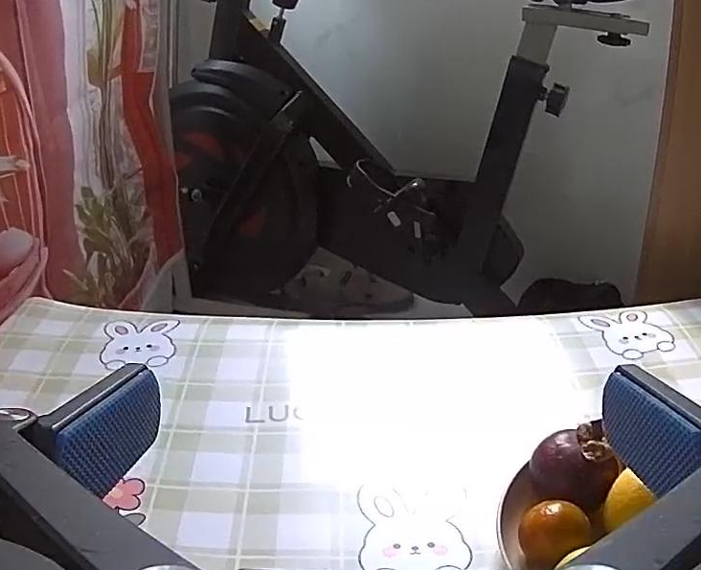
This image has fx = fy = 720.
Input: Let me know the depth of point (395, 482).
Output: 48.9 cm
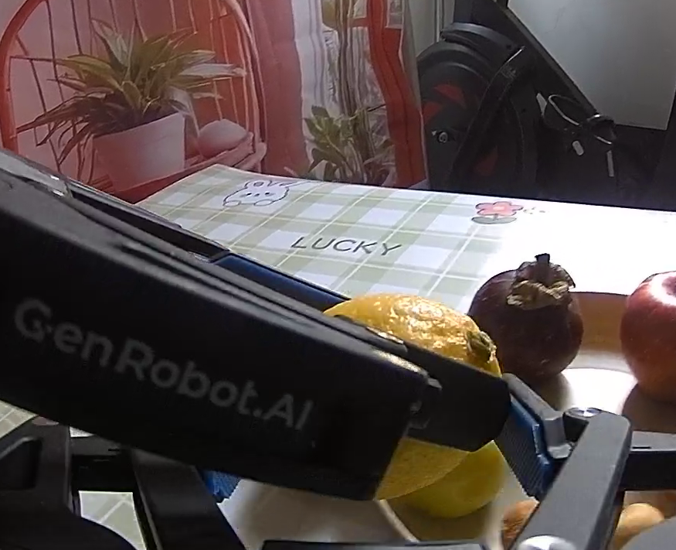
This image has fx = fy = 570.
Input: Let me know the depth of point (321, 237).
Output: 48.8 cm
